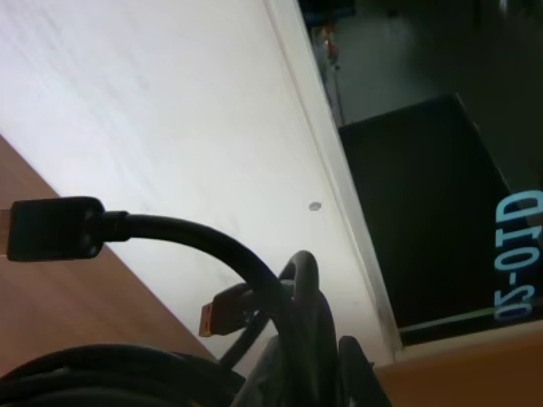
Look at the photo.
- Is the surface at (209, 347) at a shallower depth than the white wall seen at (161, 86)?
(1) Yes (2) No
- 2
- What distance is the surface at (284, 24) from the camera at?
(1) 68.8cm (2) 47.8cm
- 2
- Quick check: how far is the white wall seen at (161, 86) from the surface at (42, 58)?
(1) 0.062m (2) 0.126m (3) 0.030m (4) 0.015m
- 2
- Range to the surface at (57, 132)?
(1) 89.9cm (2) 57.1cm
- 2
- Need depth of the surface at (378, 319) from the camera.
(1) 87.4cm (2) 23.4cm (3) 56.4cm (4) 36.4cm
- 1
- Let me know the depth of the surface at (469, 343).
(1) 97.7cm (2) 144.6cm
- 1
